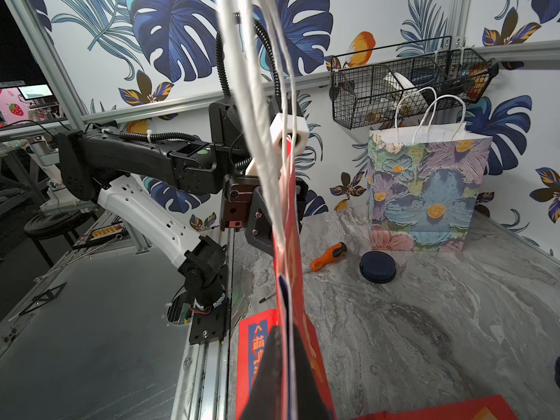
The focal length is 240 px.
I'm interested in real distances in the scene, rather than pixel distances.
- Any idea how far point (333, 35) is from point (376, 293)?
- ~61.0 cm
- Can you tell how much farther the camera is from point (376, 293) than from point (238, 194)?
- ~25.1 cm
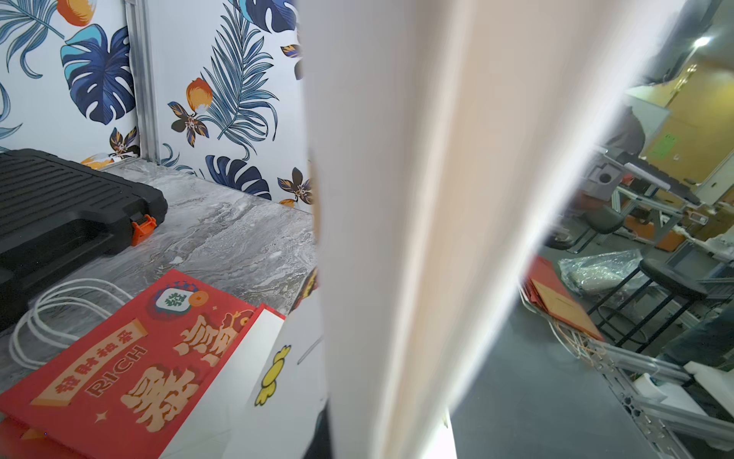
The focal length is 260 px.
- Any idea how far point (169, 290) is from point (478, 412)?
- ~52.6 cm
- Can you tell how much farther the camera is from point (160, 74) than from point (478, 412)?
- ~28.3 cm
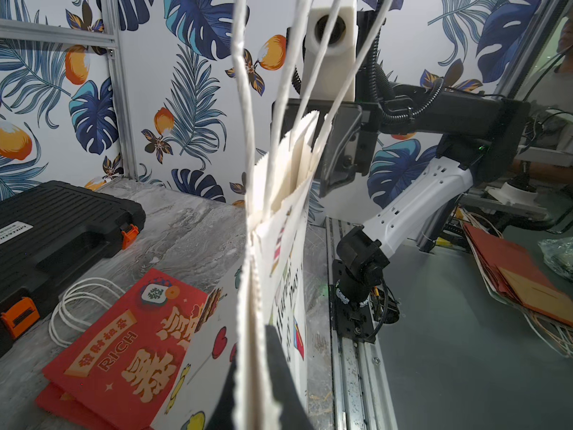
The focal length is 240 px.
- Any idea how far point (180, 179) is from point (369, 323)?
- ~73.2 cm
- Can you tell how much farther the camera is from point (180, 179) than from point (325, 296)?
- ~30.0 cm
